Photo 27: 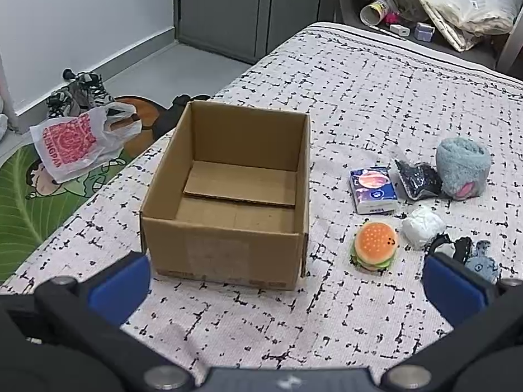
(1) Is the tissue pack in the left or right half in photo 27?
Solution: Right.
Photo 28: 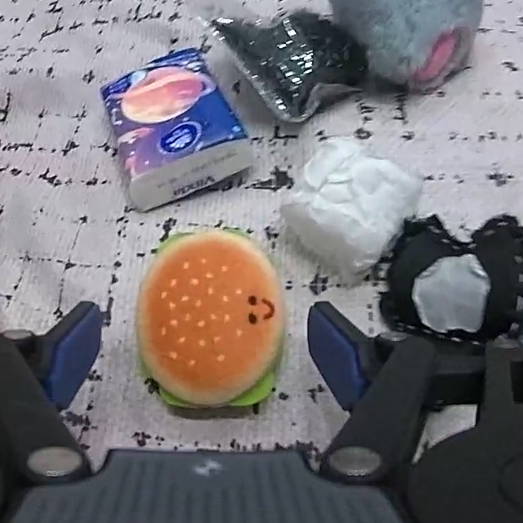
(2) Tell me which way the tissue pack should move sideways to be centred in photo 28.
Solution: Right.
